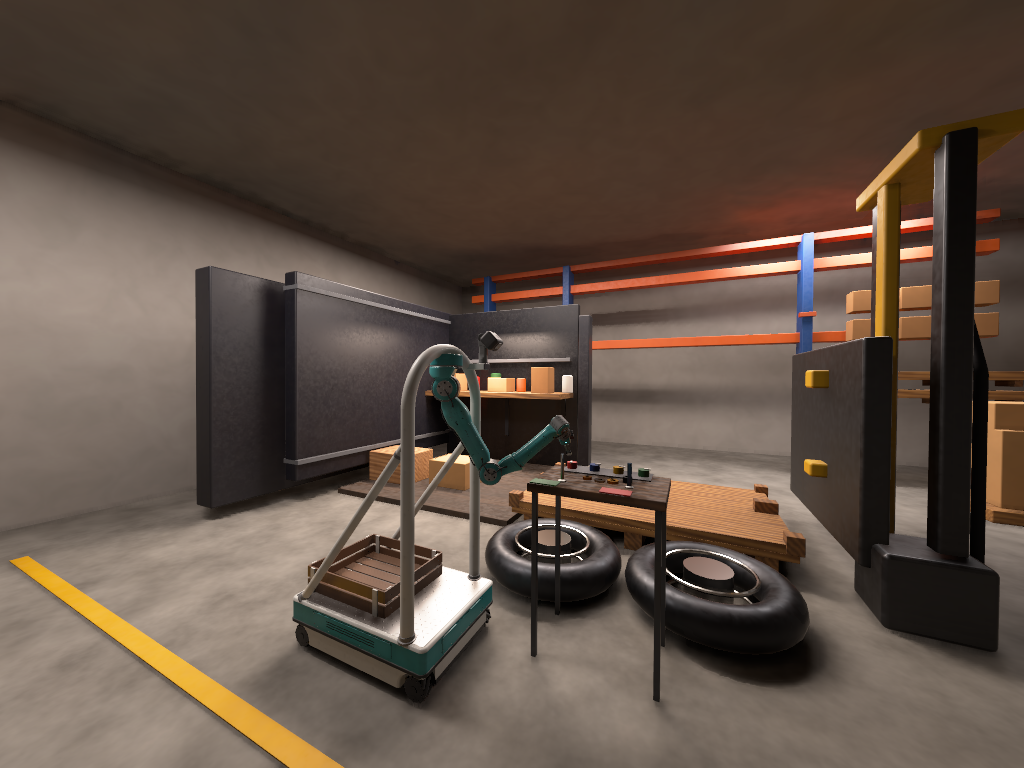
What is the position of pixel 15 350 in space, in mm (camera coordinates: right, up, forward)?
(-4236, 286, 3126)

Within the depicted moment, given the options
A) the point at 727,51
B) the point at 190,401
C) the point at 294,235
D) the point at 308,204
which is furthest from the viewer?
the point at 294,235

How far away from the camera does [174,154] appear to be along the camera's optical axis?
377.9 centimetres

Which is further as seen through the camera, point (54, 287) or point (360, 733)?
point (54, 287)

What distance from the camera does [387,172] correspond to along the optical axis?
4.09 metres

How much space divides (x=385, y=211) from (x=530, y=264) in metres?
3.12

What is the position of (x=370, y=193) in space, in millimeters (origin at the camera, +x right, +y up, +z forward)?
(-1758, 2367, 4553)

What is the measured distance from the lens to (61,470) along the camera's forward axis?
3.36 m

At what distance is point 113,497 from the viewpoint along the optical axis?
3.67 meters

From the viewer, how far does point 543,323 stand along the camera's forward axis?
17.334ft

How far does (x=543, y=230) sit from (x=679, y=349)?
3516 millimetres

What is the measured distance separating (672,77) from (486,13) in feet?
4.79

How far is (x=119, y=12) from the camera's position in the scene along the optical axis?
2.31 meters

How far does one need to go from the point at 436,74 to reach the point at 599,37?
1.20m

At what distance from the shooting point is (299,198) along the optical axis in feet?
15.39

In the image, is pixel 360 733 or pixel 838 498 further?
pixel 838 498

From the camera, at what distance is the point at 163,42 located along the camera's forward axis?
2.52m

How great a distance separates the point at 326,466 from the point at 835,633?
4271 millimetres

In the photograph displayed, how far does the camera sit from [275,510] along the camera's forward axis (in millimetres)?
3598

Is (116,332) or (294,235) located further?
(294,235)

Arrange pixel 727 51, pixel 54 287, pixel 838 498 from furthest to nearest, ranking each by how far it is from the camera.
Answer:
pixel 54 287, pixel 727 51, pixel 838 498

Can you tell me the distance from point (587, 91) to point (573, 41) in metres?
0.47

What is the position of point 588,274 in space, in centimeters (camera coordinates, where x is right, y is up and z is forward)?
(163.1, 233.4, 781.0)
